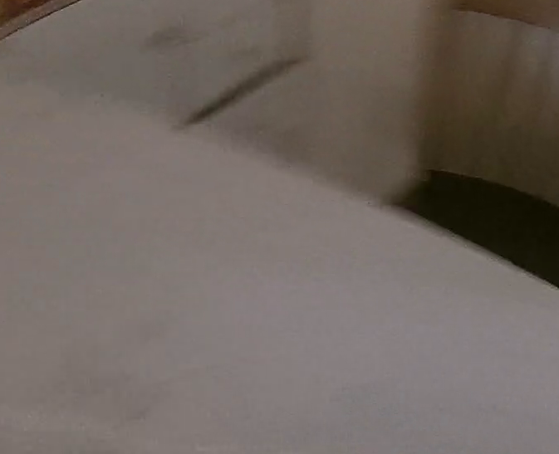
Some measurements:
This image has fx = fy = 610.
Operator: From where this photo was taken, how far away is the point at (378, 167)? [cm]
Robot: ~115.7 centimetres
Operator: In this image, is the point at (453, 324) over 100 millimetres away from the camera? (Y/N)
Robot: Y
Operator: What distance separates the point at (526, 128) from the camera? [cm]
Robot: ~88.3 centimetres
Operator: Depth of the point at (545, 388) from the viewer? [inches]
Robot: ~10.9 inches
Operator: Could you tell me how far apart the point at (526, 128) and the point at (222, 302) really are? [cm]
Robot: ~71.8 centimetres
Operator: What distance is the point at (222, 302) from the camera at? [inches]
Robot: ~12.6 inches
